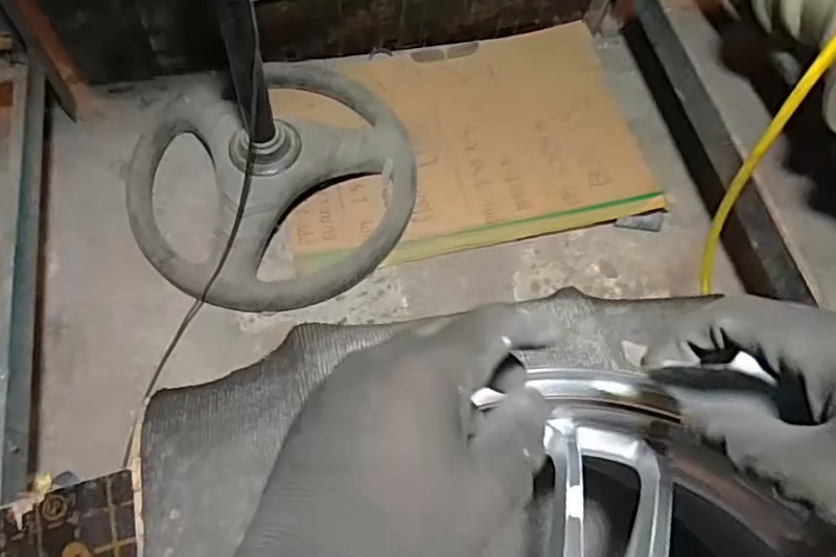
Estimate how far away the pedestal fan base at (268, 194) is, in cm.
87.0
